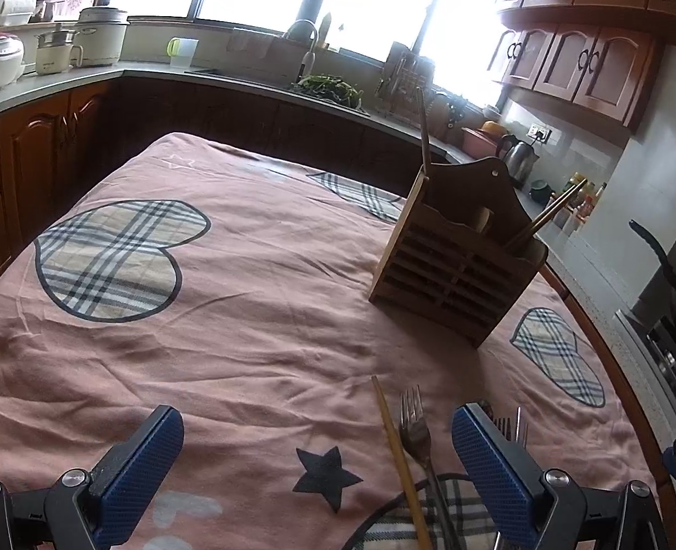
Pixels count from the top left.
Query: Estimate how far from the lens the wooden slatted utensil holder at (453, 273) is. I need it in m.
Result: 0.327 meters
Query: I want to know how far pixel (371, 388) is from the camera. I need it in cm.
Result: 25.8 centimeters
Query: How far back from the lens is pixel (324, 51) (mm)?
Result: 1552 millimeters
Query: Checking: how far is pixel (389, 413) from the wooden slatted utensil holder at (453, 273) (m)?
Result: 0.155 meters
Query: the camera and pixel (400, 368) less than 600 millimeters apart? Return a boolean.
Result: true
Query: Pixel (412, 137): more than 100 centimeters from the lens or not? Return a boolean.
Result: true
